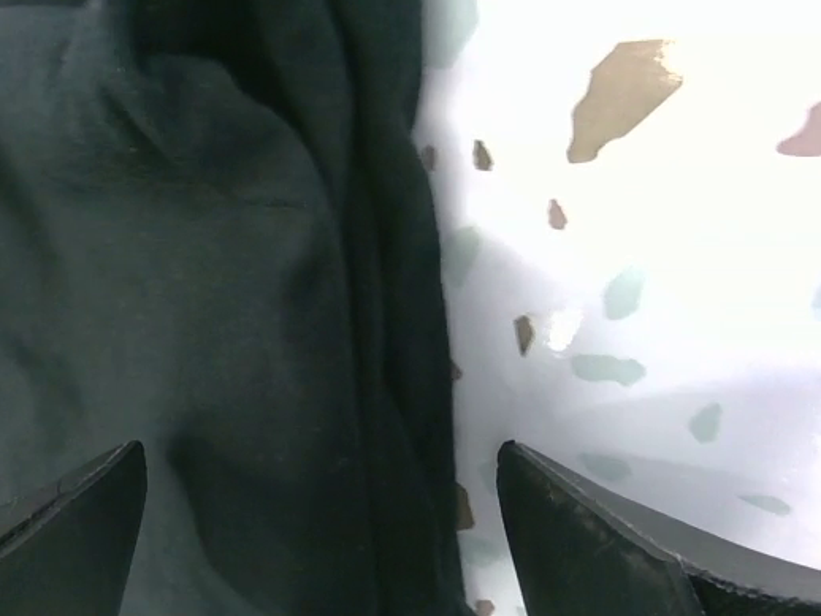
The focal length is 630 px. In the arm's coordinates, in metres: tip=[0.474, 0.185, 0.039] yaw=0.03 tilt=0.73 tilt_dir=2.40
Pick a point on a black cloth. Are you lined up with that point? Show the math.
Black cloth: pixel (157, 197)
Going straight down, the gripper lands at: (320, 456)
Offset right in the image ≈ -0.038 m
Offset up in the image ≈ 0.059 m
Image right, in the arm's axes = (cos(yaw), sin(yaw)) = (cos(0.03), sin(0.03)) = (1.000, 0.030)
Image up, in the arm's axes = (-sin(yaw), cos(yaw)) = (-0.030, 1.000)
Move = offset right × image right + offset up × image up = -0.038 × (1.000, 0.030) + 0.059 × (-0.030, 1.000) = (-0.040, 0.058) m
Target = tip + move = (0.474, 0.185) + (-0.040, 0.058) = (0.434, 0.243) m
Distance to move = √((-0.040)² + 0.058²) = 0.070 m
Lined up (within 0.02 m)? 0.070 ≥ 0.02, so no
